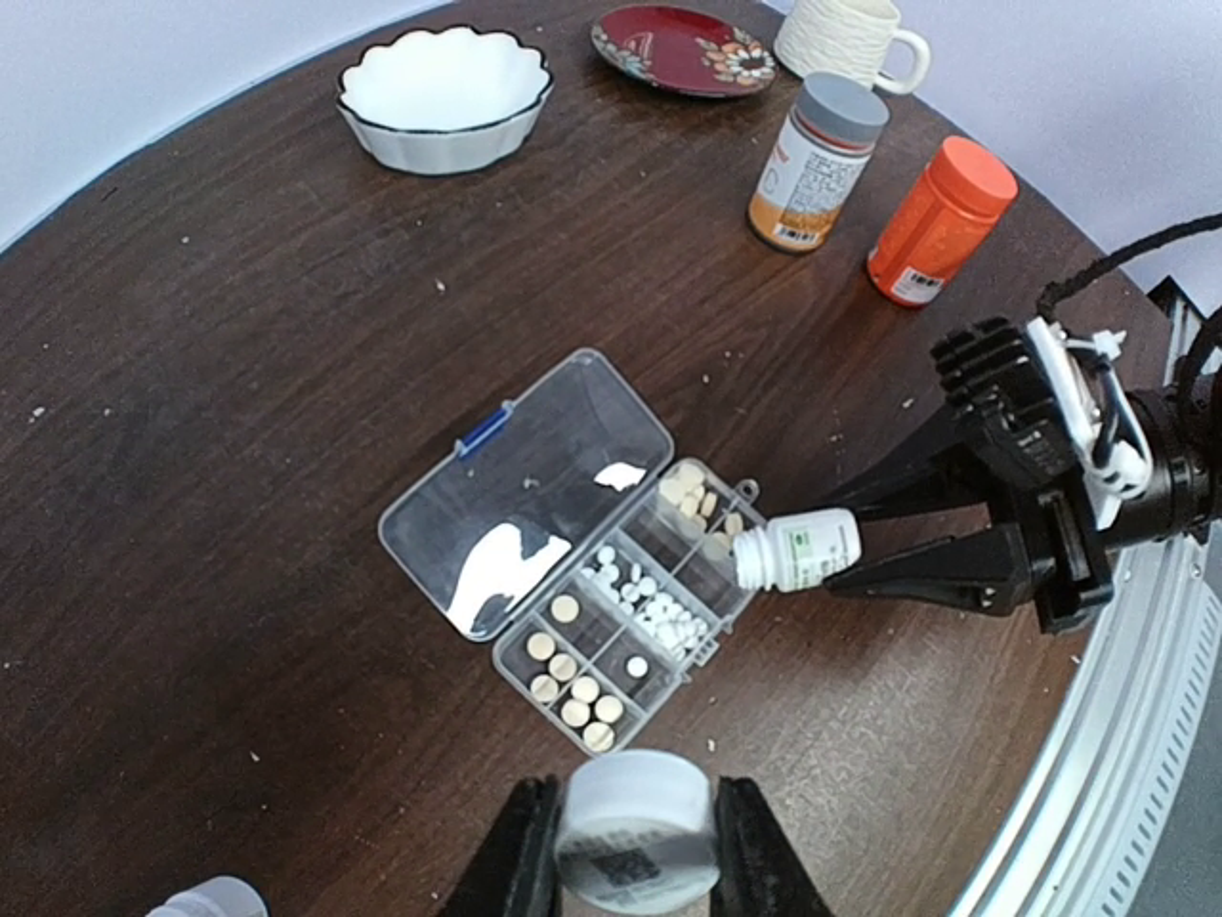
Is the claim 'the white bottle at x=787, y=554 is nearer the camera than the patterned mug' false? no
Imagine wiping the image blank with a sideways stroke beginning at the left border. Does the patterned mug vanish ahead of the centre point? no
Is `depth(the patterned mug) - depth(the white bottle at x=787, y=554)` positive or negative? positive
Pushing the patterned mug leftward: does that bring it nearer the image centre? yes
